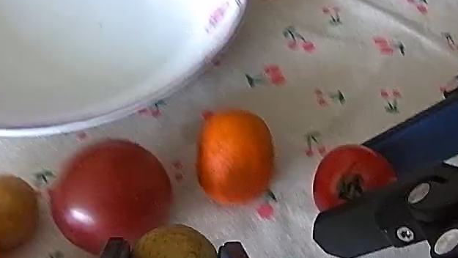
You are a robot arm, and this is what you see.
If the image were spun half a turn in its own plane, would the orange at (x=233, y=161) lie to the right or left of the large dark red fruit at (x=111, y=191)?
Left
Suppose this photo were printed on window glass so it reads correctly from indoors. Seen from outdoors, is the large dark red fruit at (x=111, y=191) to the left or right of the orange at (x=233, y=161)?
Right
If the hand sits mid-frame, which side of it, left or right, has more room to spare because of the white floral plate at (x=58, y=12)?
Right
